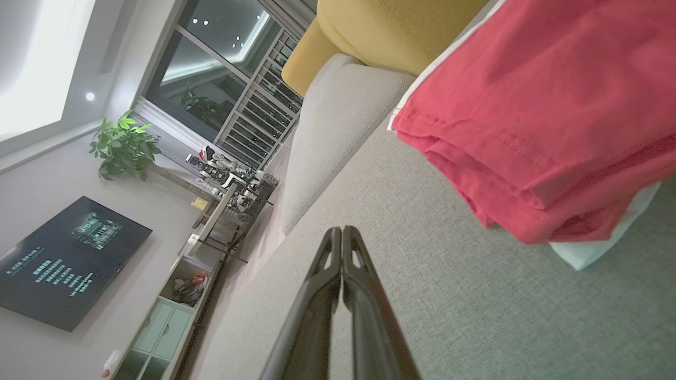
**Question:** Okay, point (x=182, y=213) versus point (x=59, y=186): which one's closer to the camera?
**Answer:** point (x=59, y=186)

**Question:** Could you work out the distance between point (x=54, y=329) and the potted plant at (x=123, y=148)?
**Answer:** approximately 215 cm

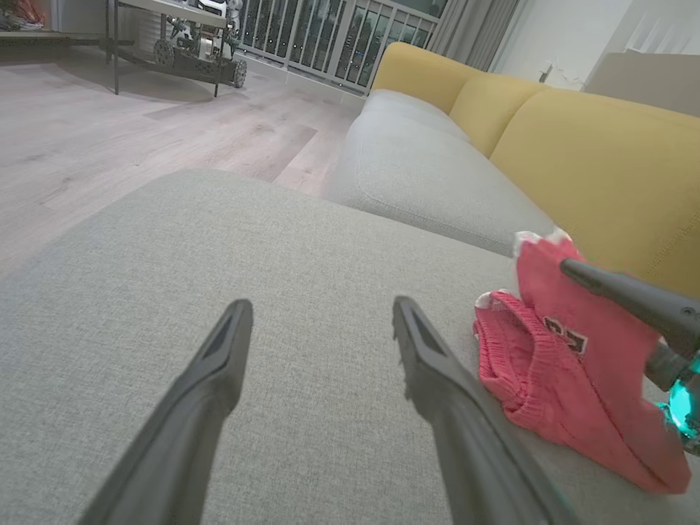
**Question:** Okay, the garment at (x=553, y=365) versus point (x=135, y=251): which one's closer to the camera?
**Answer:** the garment at (x=553, y=365)

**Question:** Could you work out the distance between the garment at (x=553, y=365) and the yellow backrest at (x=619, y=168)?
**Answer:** approximately 86 cm

